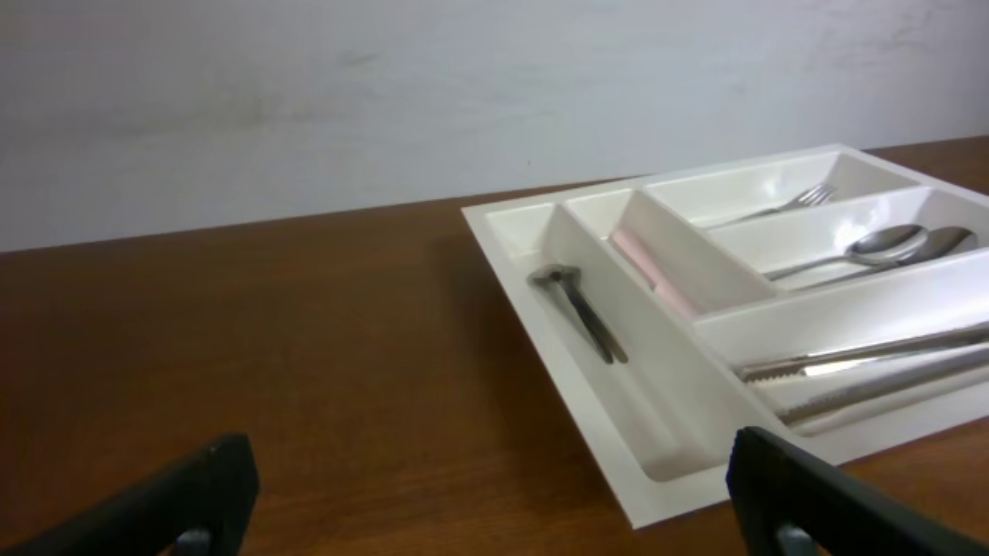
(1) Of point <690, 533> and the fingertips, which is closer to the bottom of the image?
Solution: point <690, 533>
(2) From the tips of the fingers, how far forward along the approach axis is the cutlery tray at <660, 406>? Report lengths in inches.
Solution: 7.0
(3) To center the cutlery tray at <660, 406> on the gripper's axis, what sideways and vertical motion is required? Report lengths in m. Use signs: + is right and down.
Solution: +0.104, +0.139
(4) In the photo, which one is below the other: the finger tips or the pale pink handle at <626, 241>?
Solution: the finger tips
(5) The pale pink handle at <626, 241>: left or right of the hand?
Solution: right
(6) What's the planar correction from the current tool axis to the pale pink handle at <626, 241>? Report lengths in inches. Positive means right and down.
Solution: +5.0, +4.3
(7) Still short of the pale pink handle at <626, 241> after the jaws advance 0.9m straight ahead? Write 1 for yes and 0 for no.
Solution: 0
